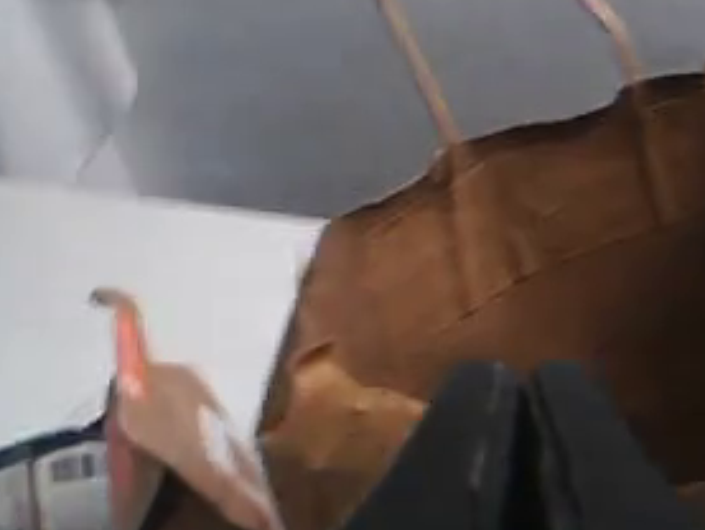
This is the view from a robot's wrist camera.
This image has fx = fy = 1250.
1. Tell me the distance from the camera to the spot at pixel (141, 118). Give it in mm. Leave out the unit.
1122
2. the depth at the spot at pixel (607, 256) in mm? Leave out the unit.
411
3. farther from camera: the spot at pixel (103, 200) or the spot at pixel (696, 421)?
spot at pixel (103, 200)
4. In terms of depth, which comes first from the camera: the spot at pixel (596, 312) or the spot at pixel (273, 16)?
spot at pixel (596, 312)
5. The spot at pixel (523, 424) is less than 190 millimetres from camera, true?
Yes
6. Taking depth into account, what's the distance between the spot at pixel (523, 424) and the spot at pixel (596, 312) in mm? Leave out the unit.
323
